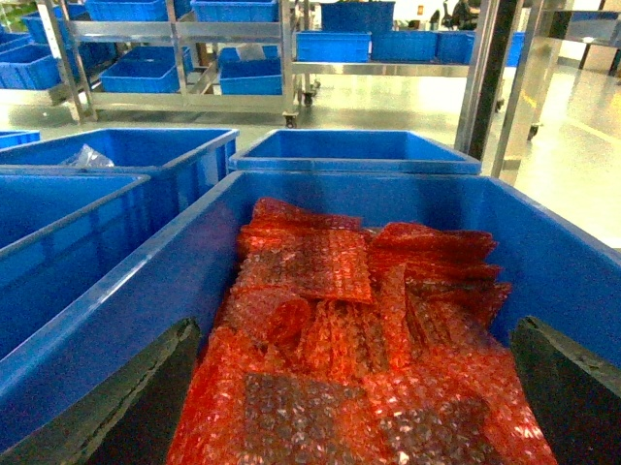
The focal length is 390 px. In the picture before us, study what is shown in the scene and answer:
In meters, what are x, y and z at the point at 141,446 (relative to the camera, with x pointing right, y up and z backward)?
(-0.034, -0.039, -0.073)

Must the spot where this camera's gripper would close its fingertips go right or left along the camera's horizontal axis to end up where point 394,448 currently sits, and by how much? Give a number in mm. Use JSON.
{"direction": "right", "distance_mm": 35}

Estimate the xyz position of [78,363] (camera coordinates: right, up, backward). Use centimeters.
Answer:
(-11.9, -6.0, -19.1)

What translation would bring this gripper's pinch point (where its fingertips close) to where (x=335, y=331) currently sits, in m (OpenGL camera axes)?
(0.005, -0.053, -0.228)

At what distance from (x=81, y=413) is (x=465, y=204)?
0.528 metres

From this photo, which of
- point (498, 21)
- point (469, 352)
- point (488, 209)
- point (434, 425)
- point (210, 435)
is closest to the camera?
point (210, 435)

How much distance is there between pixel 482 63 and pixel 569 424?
0.769 metres

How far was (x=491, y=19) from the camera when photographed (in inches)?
26.46

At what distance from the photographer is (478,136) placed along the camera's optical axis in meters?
0.769

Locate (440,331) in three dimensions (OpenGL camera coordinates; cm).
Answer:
(11.6, -8.5, -36.8)

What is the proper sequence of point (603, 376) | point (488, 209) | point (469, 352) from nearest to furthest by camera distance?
1. point (603, 376)
2. point (469, 352)
3. point (488, 209)

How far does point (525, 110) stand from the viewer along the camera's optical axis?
0.728 m

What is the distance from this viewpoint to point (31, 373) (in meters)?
0.164

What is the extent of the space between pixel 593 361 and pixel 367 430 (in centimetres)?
18.2

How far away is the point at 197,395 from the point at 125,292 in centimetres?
7.6

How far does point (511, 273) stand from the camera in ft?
1.379

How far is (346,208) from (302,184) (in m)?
0.069

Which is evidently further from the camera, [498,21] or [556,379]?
[498,21]

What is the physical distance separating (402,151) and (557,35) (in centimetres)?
38.8

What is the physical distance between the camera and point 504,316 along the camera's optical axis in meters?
0.432

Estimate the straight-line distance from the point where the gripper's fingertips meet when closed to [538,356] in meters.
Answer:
0.044

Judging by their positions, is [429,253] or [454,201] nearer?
[429,253]

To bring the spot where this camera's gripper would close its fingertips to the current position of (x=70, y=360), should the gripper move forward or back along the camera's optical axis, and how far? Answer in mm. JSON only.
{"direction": "forward", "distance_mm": 84}

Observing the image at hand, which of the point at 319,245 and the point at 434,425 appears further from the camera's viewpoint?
the point at 319,245

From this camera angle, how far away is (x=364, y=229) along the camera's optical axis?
0.501 metres

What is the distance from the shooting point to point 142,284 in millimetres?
251

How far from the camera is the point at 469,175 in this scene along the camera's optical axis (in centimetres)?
52.3
